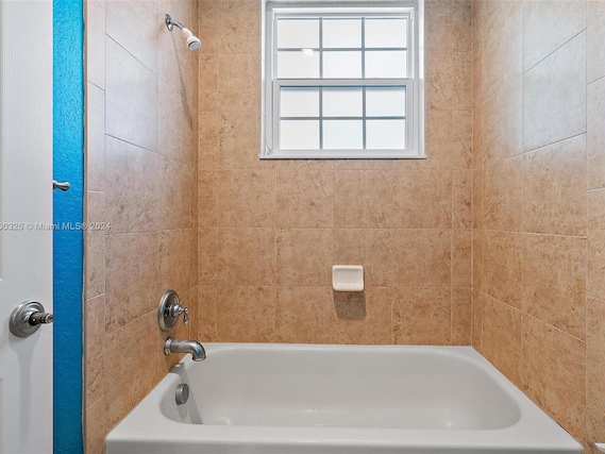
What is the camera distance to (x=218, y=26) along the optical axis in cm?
205

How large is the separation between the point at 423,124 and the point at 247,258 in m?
1.20

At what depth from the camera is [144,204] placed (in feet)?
4.76

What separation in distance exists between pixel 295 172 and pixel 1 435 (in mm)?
1579

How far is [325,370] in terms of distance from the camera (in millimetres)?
1967

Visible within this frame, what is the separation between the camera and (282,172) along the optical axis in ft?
6.67

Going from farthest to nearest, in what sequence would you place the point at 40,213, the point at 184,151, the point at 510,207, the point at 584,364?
the point at 184,151
the point at 510,207
the point at 584,364
the point at 40,213

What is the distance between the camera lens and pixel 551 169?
4.20 ft

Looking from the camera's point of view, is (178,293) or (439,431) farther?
(178,293)

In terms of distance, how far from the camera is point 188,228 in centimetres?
193

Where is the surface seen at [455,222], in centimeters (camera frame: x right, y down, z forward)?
(83, -2, 199)

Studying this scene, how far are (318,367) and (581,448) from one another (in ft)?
3.81

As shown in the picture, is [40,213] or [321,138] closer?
[40,213]

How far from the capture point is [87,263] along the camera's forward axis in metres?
1.10

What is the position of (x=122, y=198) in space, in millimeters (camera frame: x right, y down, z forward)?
(-615, -98, 1305)

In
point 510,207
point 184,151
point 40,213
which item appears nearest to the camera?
point 40,213

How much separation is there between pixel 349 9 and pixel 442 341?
193 cm

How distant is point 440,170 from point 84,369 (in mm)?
1777

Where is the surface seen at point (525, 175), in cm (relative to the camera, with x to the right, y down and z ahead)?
(88, -20, 145)

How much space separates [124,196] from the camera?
132 centimetres

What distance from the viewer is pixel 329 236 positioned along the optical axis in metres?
2.02

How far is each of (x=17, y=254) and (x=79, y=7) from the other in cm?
74
